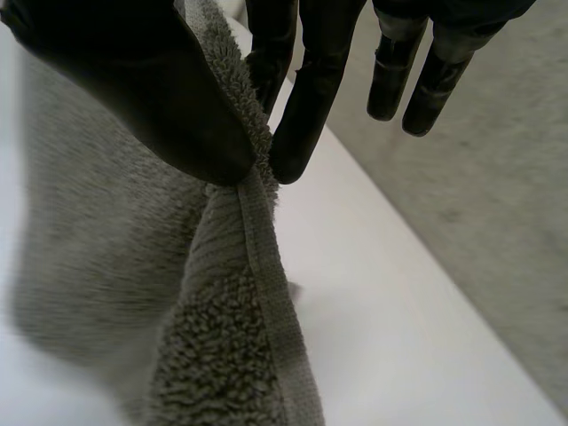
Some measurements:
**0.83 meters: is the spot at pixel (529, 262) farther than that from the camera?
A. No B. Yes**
A

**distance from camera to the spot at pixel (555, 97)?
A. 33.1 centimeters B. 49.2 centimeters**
B

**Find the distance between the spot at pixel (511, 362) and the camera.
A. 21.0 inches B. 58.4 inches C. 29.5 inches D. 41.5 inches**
A

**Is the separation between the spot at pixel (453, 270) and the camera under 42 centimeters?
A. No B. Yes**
A

